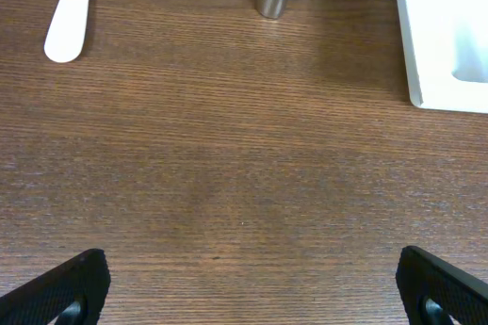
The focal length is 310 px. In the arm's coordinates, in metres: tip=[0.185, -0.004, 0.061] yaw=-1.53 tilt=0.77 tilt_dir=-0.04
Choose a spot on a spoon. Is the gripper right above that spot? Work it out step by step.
Spoon: pixel (64, 40)
Going straight down, the gripper lands at: (242, 260)
Error right in the image ≈ -0.117 m
Error up in the image ≈ 0.130 m
Image right, in the arm's axes = (cos(yaw), sin(yaw)) = (cos(-1.53), sin(-1.53)) = (0.041, -0.999)
Image up, in the arm's axes = (-sin(yaw), cos(yaw)) = (0.999, 0.041)
Move = error right * image right + error up * image up = -0.117 * (0.041, -0.999) + 0.130 * (0.999, 0.041) = (0.125, 0.122) m
Target = tip + move = (0.185, -0.004) + (0.125, 0.122) = (0.310, 0.118) m
Distance to move = sqrt(0.125^2 + 0.122^2) = 0.175 m
Lined up (within 0.02 m)? 0.175 >= 0.02, so no
